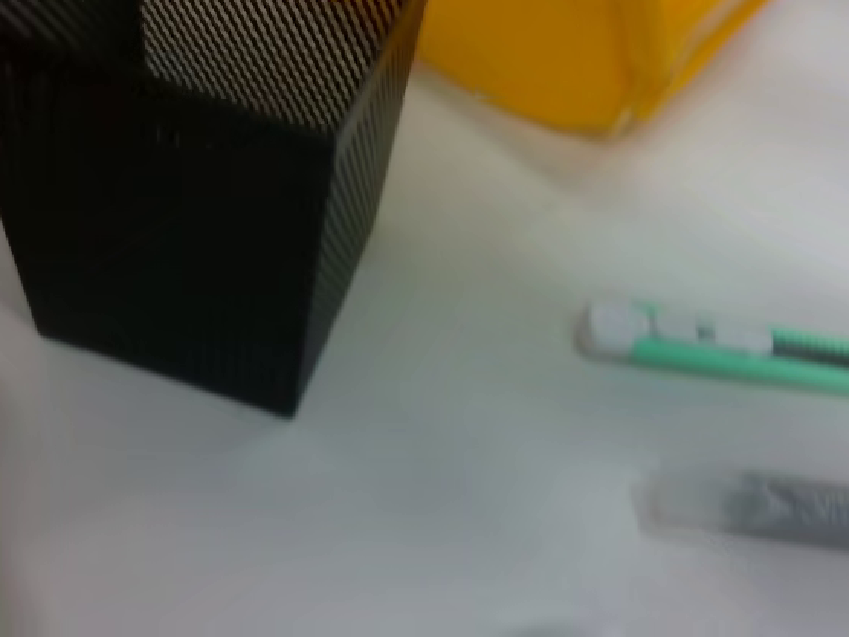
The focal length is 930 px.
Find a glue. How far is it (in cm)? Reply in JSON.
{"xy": [759, 504], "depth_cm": 23.4}
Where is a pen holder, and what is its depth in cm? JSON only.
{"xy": [196, 164], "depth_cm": 16.6}
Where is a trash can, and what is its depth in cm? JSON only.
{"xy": [606, 9], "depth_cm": 24.9}
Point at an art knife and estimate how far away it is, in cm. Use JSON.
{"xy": [721, 349], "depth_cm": 25.4}
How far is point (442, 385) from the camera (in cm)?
24.8
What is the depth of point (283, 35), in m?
0.227
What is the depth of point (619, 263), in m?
0.278
